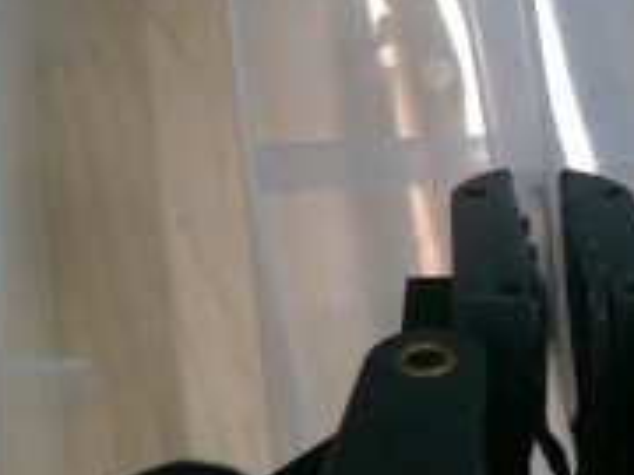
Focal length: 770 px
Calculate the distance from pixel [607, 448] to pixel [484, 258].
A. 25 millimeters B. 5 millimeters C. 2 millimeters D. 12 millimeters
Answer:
A. 25 millimeters
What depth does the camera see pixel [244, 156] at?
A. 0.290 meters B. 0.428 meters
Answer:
A. 0.290 meters
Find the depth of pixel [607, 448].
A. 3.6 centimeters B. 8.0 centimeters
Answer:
B. 8.0 centimeters
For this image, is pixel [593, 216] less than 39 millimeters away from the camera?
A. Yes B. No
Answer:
B. No
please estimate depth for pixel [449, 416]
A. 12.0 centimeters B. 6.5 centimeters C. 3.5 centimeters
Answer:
B. 6.5 centimeters
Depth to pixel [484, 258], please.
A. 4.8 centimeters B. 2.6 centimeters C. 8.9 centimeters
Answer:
C. 8.9 centimeters
